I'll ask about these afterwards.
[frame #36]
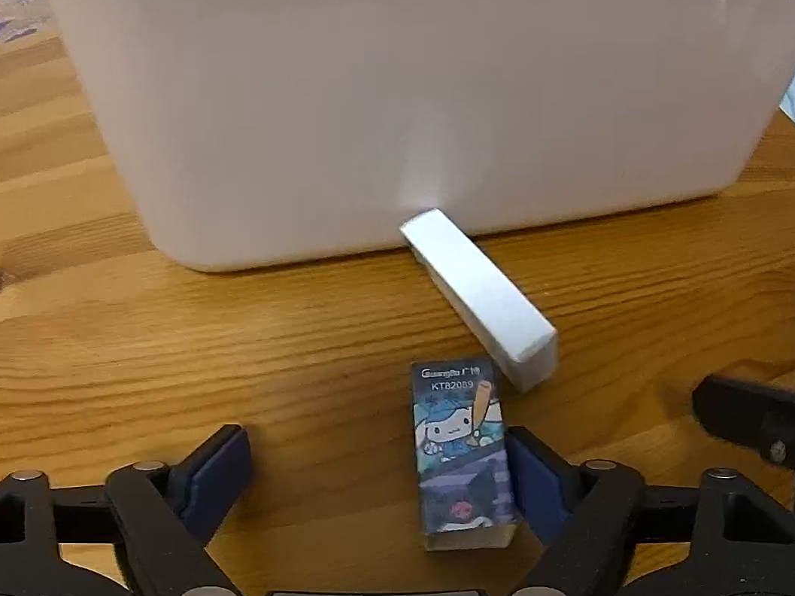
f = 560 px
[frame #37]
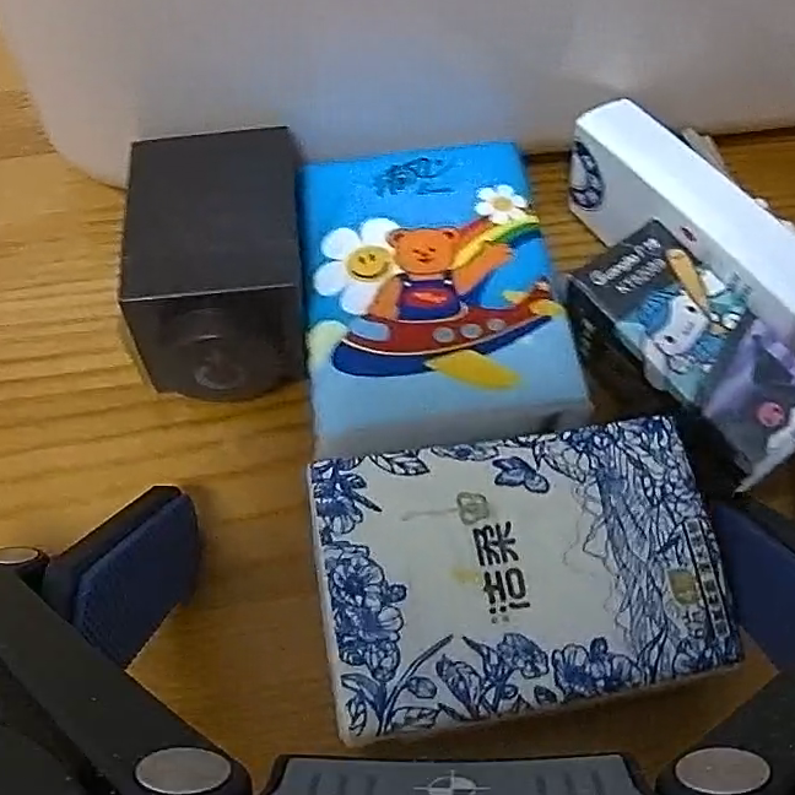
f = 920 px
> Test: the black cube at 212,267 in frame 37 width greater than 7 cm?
No
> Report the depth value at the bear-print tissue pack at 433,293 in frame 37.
Roughly 16.6 cm
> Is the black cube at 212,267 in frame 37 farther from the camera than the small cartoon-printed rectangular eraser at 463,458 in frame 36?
Yes
